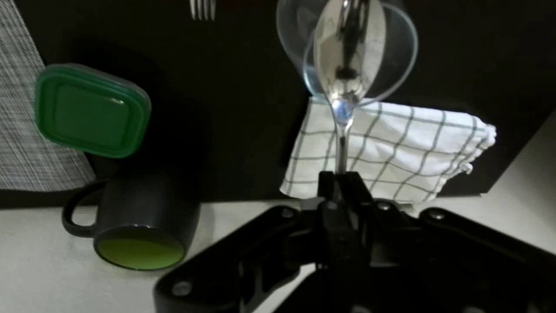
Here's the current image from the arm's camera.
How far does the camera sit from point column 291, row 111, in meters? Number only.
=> 0.351
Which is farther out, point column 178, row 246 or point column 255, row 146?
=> point column 255, row 146
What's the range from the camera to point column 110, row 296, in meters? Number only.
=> 0.352
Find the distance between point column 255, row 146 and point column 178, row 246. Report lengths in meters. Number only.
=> 0.140
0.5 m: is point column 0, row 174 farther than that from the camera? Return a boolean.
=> false
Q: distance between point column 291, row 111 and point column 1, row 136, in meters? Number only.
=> 0.309
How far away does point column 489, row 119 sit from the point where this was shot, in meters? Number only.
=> 0.386
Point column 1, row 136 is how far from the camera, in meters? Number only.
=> 0.338
